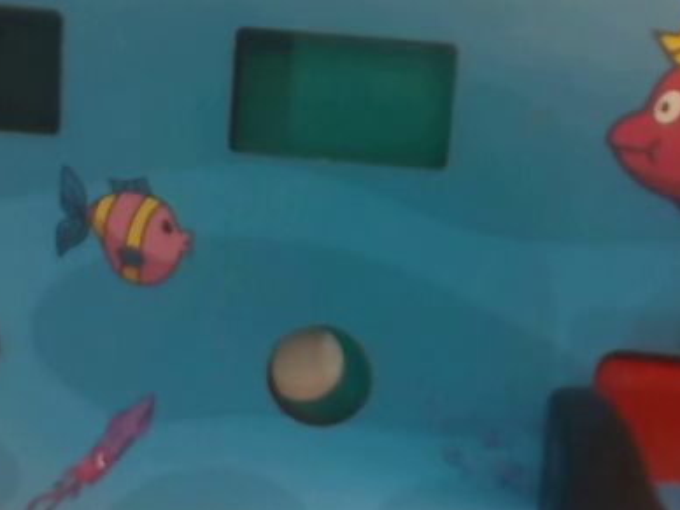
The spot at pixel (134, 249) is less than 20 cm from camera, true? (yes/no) Yes
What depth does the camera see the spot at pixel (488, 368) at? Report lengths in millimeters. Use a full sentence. The distance from the camera to the spot at pixel (488, 368) is 126 mm.
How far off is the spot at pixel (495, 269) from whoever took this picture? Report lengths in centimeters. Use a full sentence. From the viewpoint of this photo, the spot at pixel (495, 269) is 12.4 cm away.
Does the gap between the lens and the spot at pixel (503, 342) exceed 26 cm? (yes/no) No
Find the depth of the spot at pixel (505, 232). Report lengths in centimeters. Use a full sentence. The spot at pixel (505, 232) is at a depth of 12.4 cm.
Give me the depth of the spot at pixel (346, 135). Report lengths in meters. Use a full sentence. Relative to the camera, the spot at pixel (346, 135) sits at a depth of 0.124 m.
